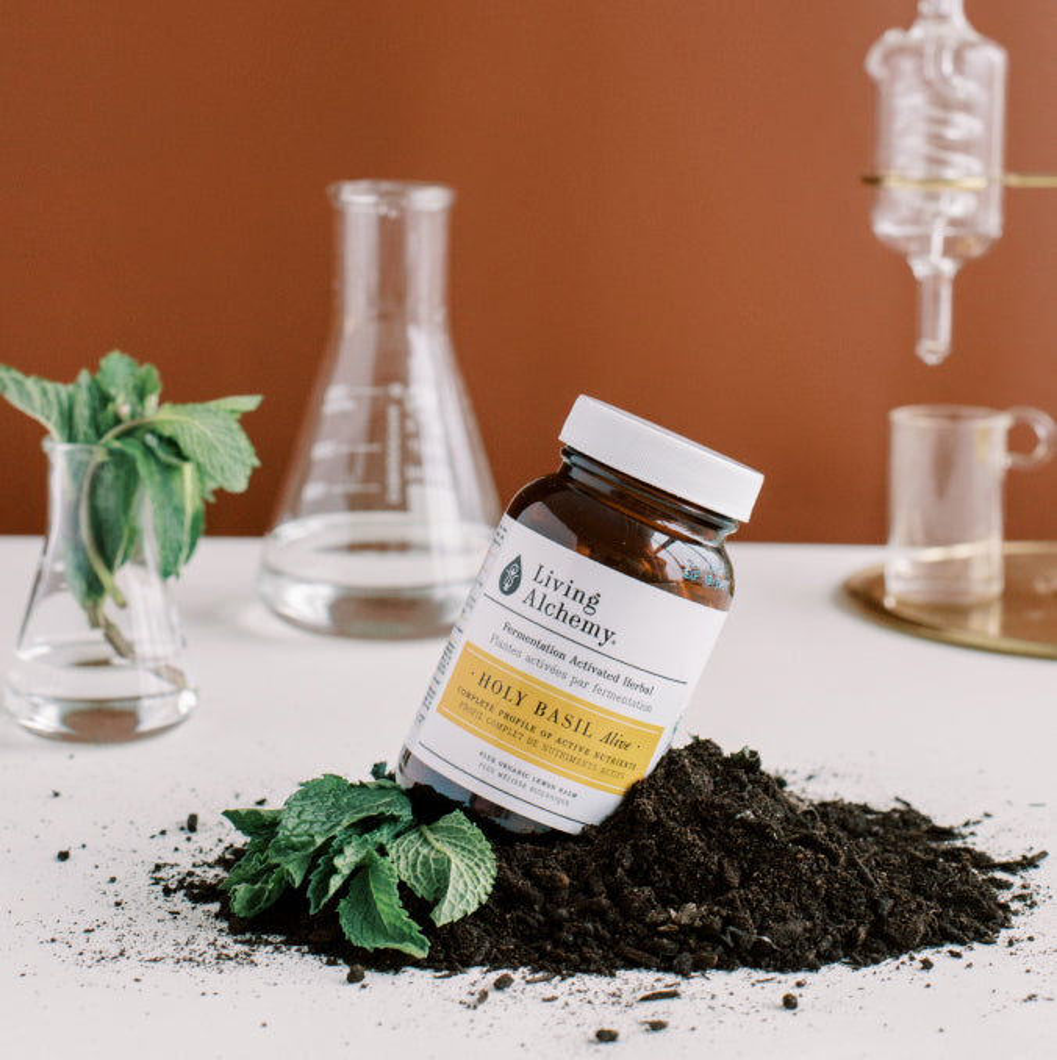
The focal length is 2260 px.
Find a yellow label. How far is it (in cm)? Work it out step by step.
Pixel: (546, 724)
Edges: (449, 680), (648, 766)
Size in pixels = √((648 − 449)² + (766 − 680)²) = 217 px
Actual size ≈ 5.0 cm
Depth = focal length × actual size ÷ size in pixels = 2260 × 5.0 ÷ 217 = 52.1 cm
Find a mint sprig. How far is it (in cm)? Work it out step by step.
Pixel: (360, 862)
Edges: (247, 846), (494, 877)
Size in pixels = √((494 − 247)² + (877 − 846)²) = 249 px
Actual size ≈ 5.7 cm
Depth = focal length × actual size ÷ size in pixels = 2260 × 5.7 ÷ 249 = 51.7 cm
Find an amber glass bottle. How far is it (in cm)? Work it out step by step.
Pixel: (585, 626)
Edges: (485, 813), (682, 438)
Size in pixels = √((682 − 485)² + (813 − 438)²) = 424 px
Actual size ≈ 9.8 cm
Depth = focal length × actual size ÷ size in pixels = 2260 × 9.8 ÷ 424 = 52.2 cm
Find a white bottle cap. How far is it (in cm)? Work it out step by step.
Pixel: (662, 458)
Edges: (568, 416), (754, 499)
Size in pixels = √((754 − 568)² + (499 − 416)²) = 204 px
Actual size ≈ 4.6 cm
Depth = focal length × actual size ÷ size in pixels = 2260 × 4.6 ÷ 204 = 51.0 cm
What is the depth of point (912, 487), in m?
0.815
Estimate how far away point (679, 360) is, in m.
0.994
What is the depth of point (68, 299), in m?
0.969
